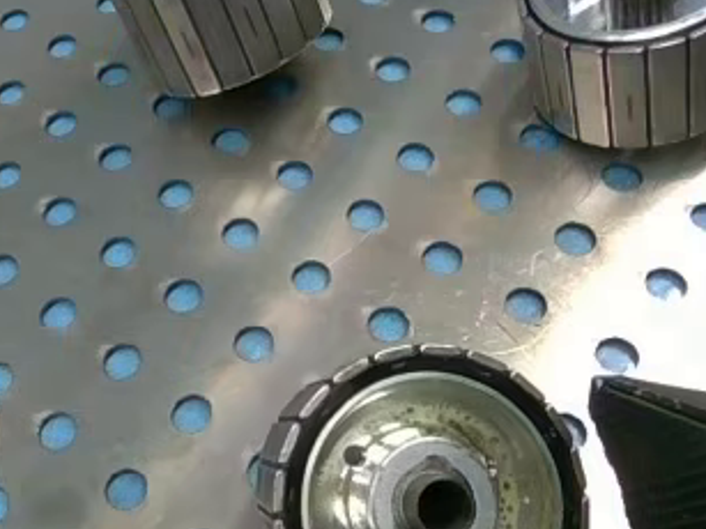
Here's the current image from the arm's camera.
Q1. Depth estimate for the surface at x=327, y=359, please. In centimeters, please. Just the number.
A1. 14.3

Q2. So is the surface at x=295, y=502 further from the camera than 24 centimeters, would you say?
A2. no

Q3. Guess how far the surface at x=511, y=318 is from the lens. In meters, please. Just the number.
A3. 0.146

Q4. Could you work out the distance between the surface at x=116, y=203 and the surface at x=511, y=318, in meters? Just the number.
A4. 0.072

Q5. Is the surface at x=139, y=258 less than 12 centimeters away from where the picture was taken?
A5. no

